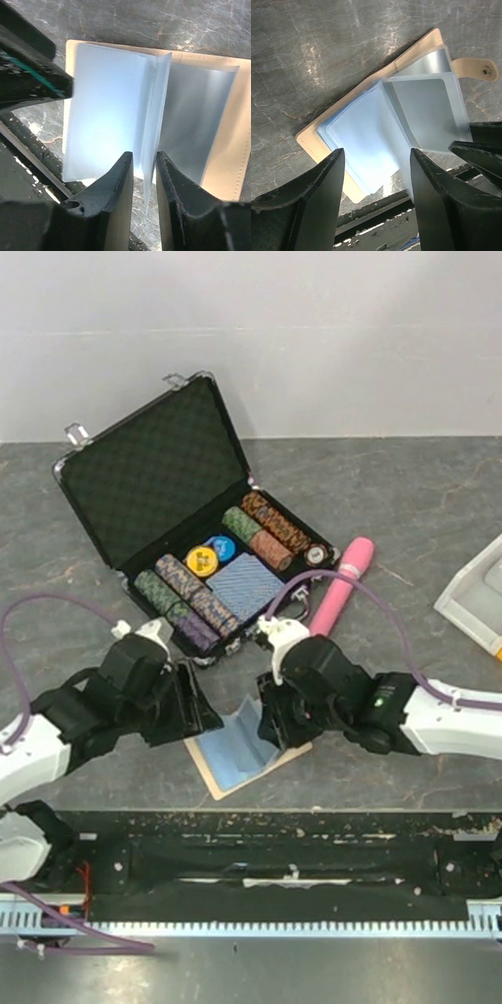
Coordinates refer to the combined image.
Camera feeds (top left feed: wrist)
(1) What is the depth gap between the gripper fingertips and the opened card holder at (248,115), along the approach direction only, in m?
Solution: 0.035 m
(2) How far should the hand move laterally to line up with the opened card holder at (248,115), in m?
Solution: 0.071 m to the right
